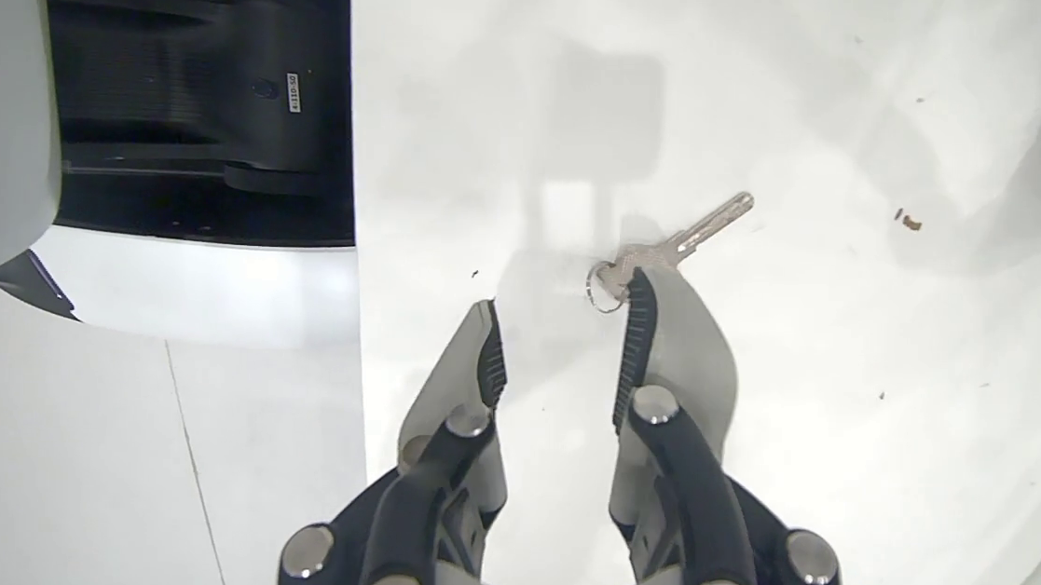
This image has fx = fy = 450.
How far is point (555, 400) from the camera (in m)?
0.202
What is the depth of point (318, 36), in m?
0.447
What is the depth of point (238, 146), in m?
0.480
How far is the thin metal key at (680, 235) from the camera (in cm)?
17.2
